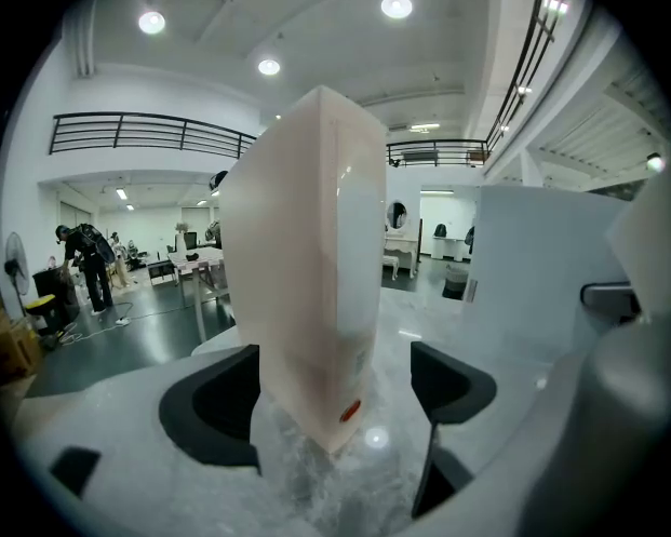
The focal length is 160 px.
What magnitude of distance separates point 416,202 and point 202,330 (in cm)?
397.6

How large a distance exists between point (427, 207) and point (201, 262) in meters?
6.053

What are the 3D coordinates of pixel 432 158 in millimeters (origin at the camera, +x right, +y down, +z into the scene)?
(2836, -3207, 3757)

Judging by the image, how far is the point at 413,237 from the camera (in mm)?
3213

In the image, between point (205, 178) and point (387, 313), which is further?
point (205, 178)

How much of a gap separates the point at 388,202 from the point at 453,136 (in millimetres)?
6230

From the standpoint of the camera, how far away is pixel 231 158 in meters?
3.224

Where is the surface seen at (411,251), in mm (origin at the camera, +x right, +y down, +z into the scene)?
(1469, -333, 2981)

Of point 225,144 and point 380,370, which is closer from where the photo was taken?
point 380,370

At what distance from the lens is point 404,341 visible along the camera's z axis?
0.336 meters

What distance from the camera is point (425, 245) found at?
5.219m

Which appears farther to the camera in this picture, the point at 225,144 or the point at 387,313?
the point at 225,144

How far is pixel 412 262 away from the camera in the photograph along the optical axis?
9.826 ft

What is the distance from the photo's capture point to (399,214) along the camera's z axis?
10.721 ft

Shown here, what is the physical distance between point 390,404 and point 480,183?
17.983 ft

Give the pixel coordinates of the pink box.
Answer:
(314,264)

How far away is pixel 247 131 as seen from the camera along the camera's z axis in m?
3.526

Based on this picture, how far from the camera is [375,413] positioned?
0.599ft
